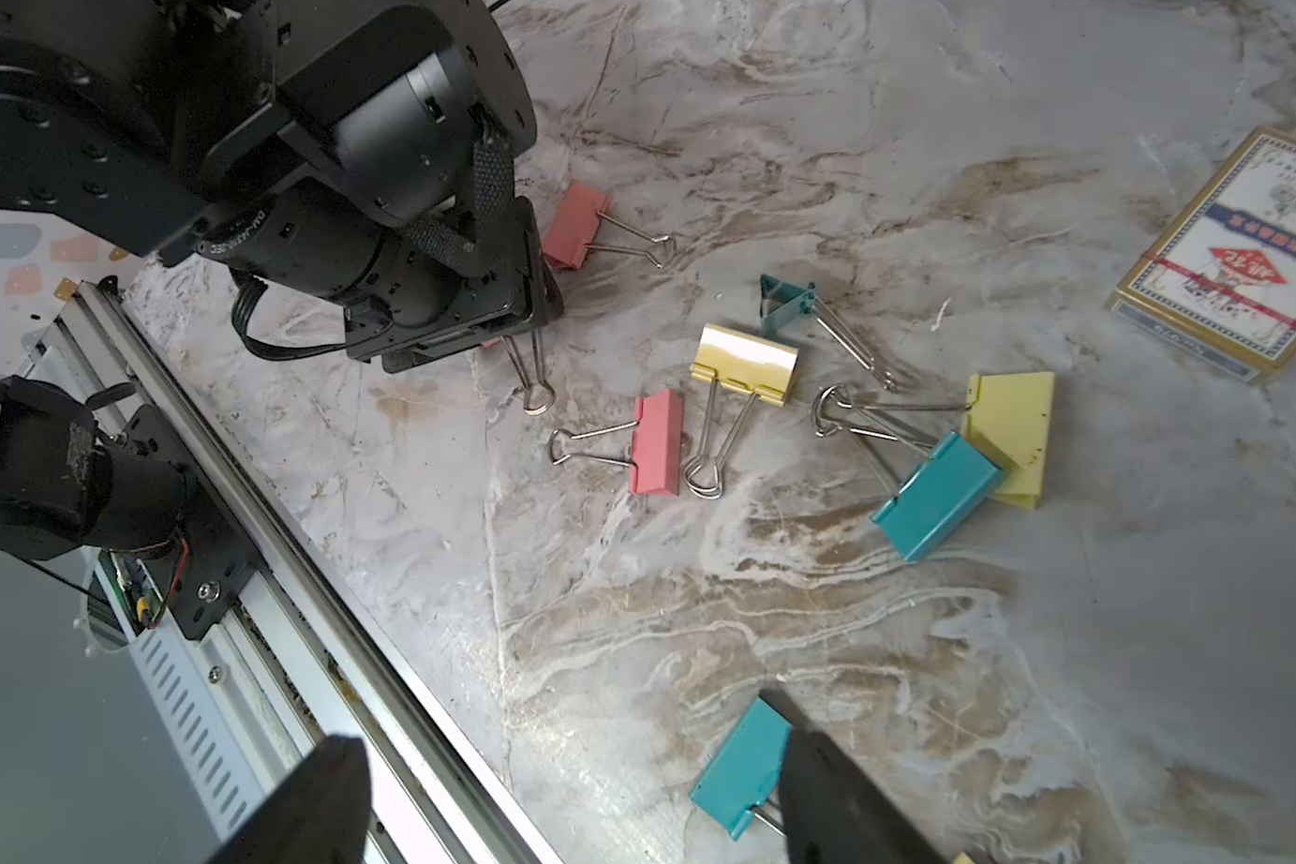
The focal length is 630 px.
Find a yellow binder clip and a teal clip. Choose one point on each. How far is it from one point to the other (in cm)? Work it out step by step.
Yellow binder clip: at (750, 364), depth ≈ 32.2 cm
Teal clip: at (737, 786), depth ≈ 26.8 cm
Difference in the image plane ≈ 17.2 cm
Depth difference = 32.2 − 26.8 = 5.4 cm
Total distance = √(difference in the image plane² + depth difference²) = √(17.2² + 5.4²) = 18.0 cm
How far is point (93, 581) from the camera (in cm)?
48.9
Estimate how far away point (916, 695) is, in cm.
26.5
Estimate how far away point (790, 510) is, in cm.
30.7
